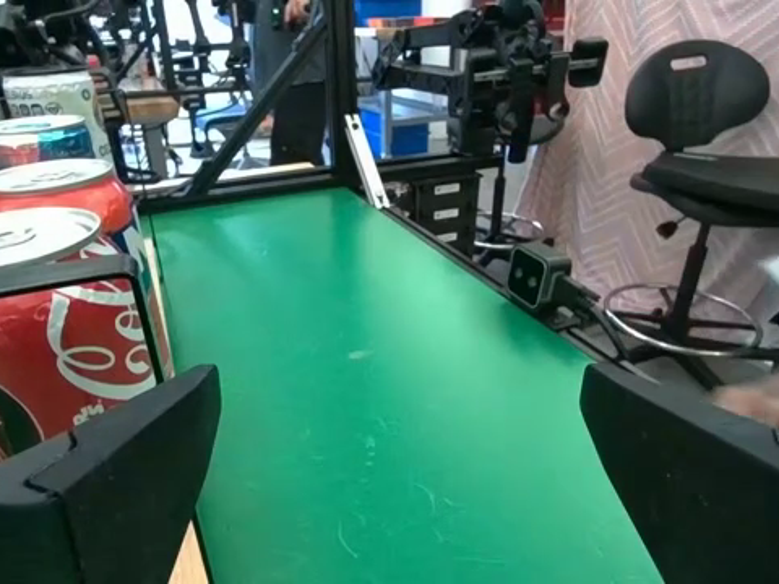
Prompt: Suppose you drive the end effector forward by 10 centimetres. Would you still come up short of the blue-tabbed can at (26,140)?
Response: Yes.

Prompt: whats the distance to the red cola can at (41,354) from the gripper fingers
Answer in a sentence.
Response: The gap from the gripper tips to the red cola can at (41,354) is around 7.9 centimetres.

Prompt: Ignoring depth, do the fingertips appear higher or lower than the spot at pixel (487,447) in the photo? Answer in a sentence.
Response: In the photo, the fingertips appear higher than the spot at pixel (487,447).

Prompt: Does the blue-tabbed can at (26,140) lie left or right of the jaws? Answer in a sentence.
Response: To grasp the blue-tabbed can at (26,140), the jaws have to slide left.

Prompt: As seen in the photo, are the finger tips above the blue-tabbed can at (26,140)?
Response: No.

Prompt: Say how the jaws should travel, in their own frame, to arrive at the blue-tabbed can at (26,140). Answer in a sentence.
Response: In the tool frame, the offset from the fingertips to the blue-tabbed can at (26,140) is 18.8 centimetres left, 3.9 centimetres up and 19.6 centimetres forward.

